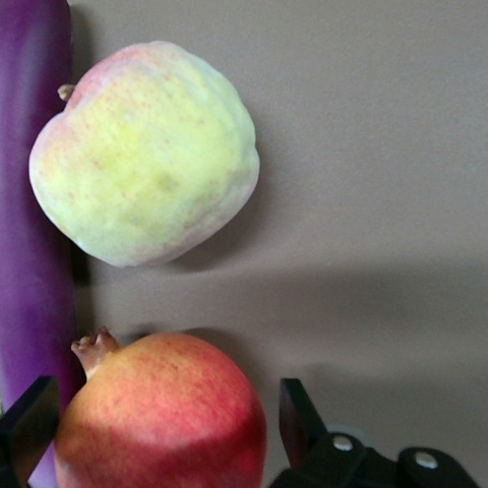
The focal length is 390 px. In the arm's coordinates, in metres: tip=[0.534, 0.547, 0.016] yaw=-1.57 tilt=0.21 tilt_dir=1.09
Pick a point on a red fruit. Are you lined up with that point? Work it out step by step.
Red fruit: pixel (167, 412)
Going straight down, the gripper lands at: (172, 388)
Gap right in the picture ~ 0.009 m
Gap up in the picture ~ 0.010 m (as if seen from straight overhead; perspective puts the point's pixel below the landing spot)
Picture right, in the arm's axes = (cos(yaw), sin(yaw)) = (cos(-1.57), sin(-1.57)) = (0.001, -1.000)
Picture up, in the arm's axes = (-sin(yaw), cos(yaw)) = (1.000, 0.001)
Move = gap right * picture right + gap up * picture up = 0.009 * (0.001, -1.000) + 0.010 * (1.000, 0.001) = (0.010, -0.009) m
Goal = tip + move = (0.534, 0.547) + (0.010, -0.009) = (0.544, 0.538) m
Length of the move = sqrt(0.010**2 + (-0.009)**2) = 0.013 m
Lined up (within 0.02 m)? 0.013 < 0.02, so yes
